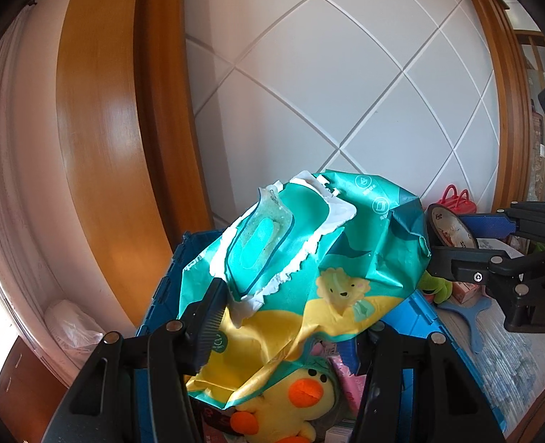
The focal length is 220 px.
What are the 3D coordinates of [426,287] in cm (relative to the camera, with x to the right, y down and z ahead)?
(43.3, 18.3, 49.2)

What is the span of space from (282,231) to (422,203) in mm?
945

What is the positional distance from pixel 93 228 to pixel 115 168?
0.21m

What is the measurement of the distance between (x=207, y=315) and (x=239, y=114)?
2.069 ft

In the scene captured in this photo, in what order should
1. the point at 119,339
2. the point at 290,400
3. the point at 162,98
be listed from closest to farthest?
the point at 119,339 → the point at 290,400 → the point at 162,98

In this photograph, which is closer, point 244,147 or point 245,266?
point 245,266

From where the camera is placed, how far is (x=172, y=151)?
512mm

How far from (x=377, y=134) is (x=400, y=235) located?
28.66 inches

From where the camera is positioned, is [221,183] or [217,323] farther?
[221,183]

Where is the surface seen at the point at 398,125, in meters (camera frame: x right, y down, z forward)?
(0.455, -0.353, 0.654)

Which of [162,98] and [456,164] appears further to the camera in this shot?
[456,164]

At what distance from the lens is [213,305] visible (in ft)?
0.30

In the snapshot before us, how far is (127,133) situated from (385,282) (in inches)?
23.32

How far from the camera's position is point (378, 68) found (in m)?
0.57

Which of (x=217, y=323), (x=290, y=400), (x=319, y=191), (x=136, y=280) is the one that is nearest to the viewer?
(x=217, y=323)

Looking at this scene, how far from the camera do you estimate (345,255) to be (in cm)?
8.4

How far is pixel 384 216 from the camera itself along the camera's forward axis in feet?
0.29

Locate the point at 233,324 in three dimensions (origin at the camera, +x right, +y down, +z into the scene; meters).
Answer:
(-0.020, 0.051, 0.101)

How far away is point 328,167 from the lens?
2.280ft

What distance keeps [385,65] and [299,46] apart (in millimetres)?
318

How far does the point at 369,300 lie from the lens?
0.07 metres

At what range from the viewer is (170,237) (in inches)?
22.56

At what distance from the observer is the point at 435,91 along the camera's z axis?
1.969 feet
